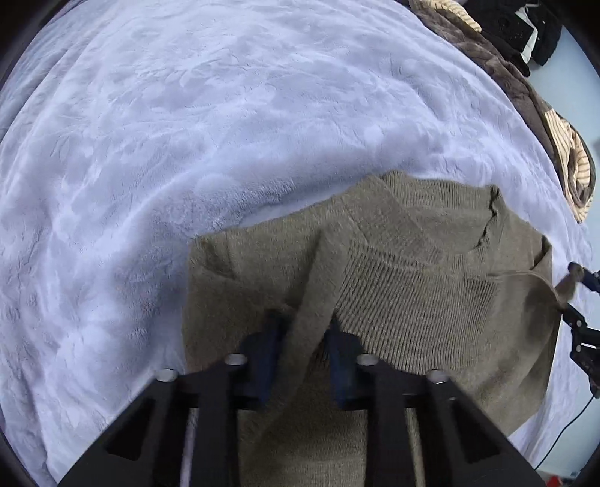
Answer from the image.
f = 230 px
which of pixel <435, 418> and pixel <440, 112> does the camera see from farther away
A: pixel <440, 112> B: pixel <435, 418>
A
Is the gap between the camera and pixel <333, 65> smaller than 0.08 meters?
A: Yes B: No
B
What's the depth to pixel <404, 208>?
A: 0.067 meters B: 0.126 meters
B
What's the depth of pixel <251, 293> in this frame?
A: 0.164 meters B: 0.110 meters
B
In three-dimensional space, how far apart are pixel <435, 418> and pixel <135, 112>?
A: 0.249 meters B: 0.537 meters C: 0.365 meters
A
